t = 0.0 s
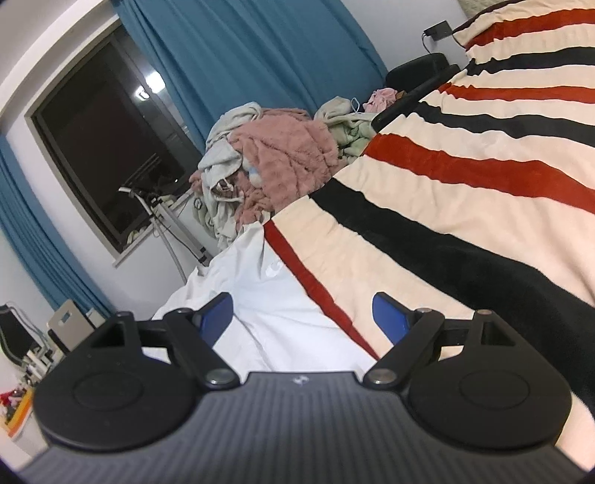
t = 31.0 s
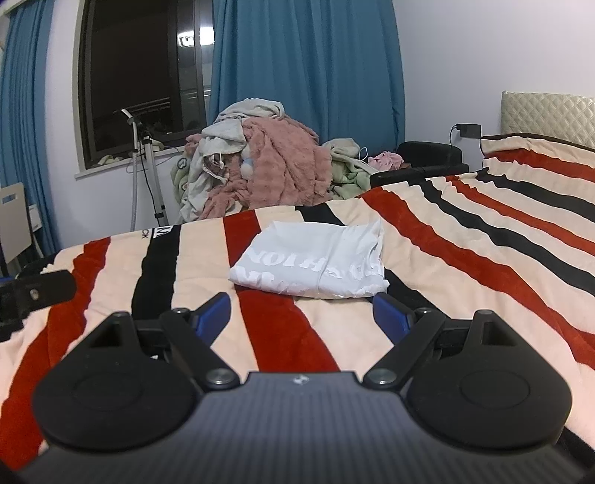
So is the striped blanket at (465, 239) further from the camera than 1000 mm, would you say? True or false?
false

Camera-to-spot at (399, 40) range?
~1745 mm

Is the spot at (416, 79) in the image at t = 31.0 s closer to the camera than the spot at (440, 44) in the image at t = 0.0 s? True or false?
false

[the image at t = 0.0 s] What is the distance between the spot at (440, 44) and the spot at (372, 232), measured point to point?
~1488 mm

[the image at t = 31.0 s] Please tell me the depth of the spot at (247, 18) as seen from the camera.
~1401 mm

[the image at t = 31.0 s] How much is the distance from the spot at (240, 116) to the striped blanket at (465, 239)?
~1214 mm

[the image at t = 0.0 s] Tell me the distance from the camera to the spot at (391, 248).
~428 mm

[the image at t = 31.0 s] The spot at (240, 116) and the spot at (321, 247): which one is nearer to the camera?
the spot at (321, 247)

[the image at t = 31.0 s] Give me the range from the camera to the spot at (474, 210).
~721 mm

